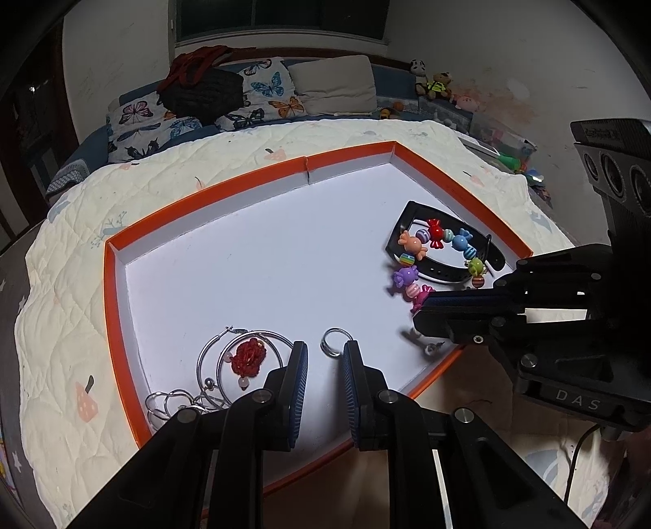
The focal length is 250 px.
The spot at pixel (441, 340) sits 0.145 metres from the camera.
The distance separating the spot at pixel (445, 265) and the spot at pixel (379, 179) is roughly 0.130 metres.
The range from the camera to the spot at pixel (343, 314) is 0.151 metres.
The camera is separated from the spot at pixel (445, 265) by 0.153 metres.
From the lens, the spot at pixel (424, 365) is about 0.136 metres away.
